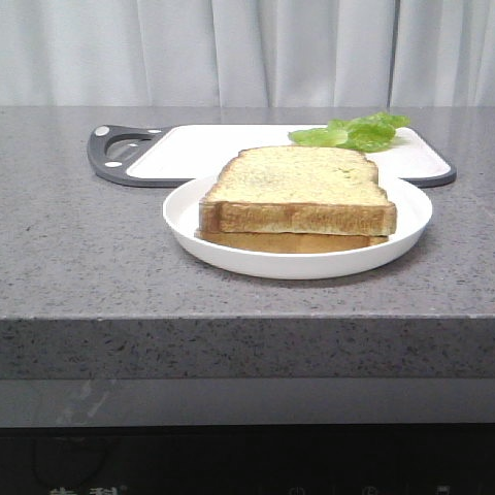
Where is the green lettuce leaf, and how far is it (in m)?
(366, 133), 0.545 m
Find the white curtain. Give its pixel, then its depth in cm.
(19, 53), 81.9 cm
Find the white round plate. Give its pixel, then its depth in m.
(185, 204), 0.378 m
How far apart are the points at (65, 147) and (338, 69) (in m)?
0.49
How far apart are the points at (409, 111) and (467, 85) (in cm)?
11.1
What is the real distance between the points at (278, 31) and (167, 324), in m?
0.66
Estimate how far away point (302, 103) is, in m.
0.85
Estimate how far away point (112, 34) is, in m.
0.82
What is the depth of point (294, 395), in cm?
30.3
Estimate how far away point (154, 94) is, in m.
0.84
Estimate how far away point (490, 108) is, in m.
0.85
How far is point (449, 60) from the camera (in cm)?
83.4
